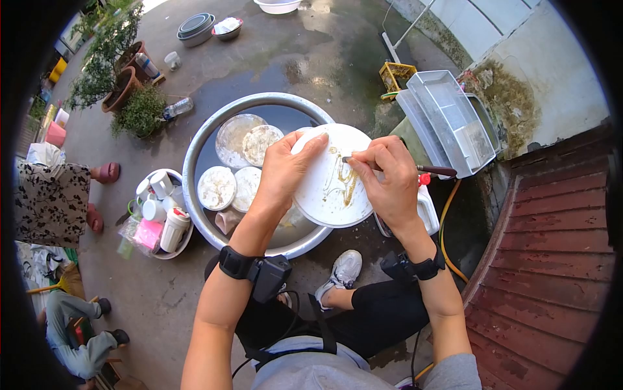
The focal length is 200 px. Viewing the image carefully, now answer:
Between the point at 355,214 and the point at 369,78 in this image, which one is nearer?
the point at 355,214

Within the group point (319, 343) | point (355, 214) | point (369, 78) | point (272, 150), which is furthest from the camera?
point (369, 78)

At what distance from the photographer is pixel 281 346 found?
36.5 centimetres

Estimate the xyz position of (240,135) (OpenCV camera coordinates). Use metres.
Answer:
(-0.261, -0.223, 0.621)

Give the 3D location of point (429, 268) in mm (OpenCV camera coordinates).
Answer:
(165, 98, 246)

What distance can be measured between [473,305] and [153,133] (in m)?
1.57

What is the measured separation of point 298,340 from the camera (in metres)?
0.38

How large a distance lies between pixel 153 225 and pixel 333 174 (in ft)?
2.29

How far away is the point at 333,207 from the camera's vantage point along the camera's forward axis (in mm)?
274

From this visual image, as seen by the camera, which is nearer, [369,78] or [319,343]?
[319,343]

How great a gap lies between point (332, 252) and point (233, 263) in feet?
1.76

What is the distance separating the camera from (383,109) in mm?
813

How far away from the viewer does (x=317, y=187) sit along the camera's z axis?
0.27 meters

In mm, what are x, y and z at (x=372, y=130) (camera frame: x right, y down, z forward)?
(235, -302, 788)

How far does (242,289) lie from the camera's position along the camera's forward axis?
0.24 m

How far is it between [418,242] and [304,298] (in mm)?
588

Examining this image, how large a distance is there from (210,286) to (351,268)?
0.53m

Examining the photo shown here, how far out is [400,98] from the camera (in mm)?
477

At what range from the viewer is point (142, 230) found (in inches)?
19.97

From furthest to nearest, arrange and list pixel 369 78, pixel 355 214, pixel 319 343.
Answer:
pixel 369 78, pixel 319 343, pixel 355 214

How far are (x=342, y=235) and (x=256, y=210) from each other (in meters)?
0.55

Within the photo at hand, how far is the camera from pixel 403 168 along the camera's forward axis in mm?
223
